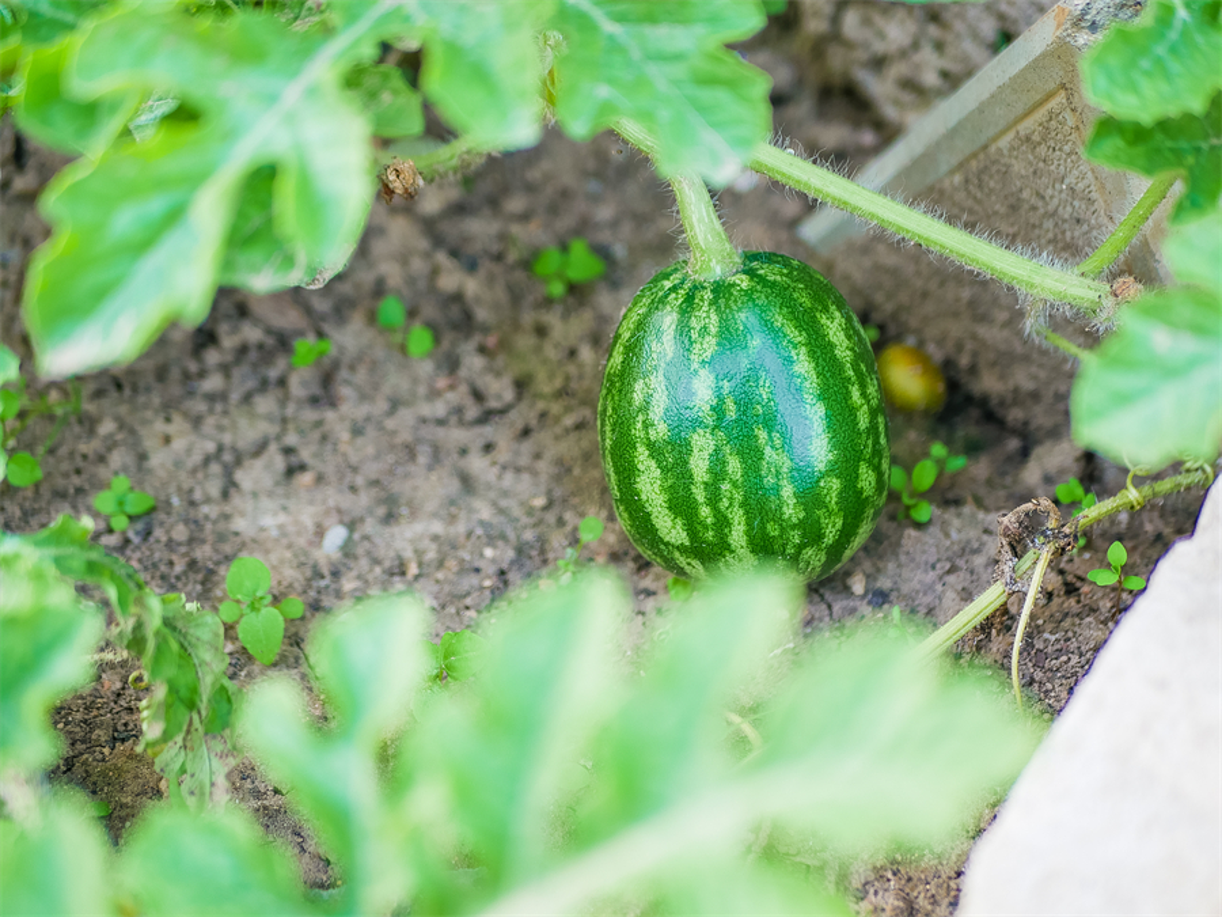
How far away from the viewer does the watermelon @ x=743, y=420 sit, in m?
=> 0.383 metres
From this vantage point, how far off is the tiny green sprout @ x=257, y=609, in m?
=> 0.407 metres
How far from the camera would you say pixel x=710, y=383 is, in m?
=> 0.384 metres
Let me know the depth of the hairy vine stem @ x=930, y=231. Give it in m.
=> 0.374 metres
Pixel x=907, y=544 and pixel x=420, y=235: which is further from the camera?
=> Pixel x=420, y=235
